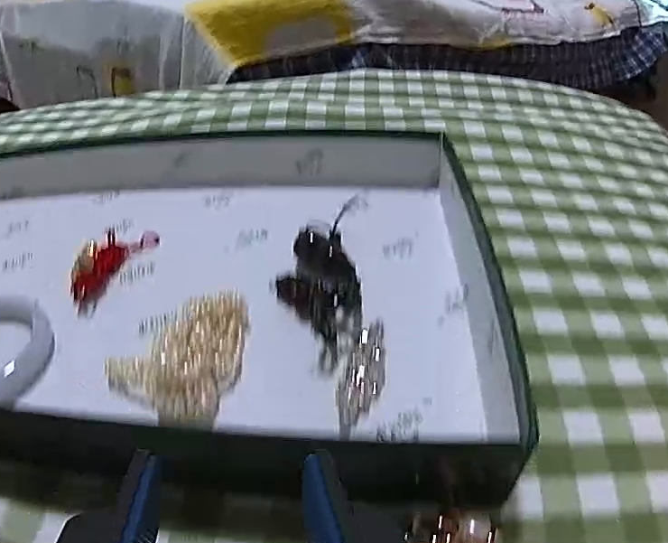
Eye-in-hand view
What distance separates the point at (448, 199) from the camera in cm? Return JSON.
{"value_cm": 28.5}
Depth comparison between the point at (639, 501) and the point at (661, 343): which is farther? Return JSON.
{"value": "point at (661, 343)"}
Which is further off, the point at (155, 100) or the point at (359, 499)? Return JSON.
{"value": "point at (155, 100)"}
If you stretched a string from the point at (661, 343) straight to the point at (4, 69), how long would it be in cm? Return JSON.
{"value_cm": 189.6}
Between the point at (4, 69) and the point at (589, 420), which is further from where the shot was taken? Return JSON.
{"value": "point at (4, 69)"}
